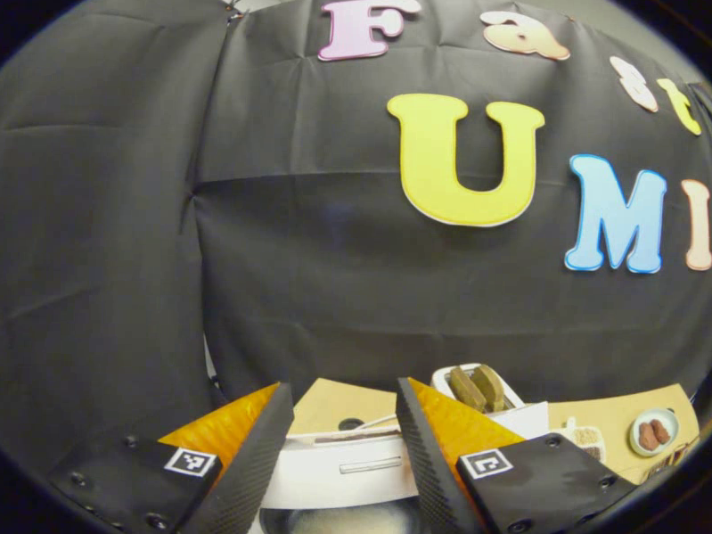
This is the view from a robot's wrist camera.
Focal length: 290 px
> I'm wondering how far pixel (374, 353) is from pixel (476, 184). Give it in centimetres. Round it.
53 centimetres
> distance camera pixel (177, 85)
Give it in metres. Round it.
0.54 metres
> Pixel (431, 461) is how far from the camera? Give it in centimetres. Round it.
7 centimetres
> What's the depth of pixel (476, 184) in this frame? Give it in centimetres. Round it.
57 centimetres
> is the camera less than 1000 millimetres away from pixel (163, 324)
yes
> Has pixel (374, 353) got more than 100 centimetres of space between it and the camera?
no
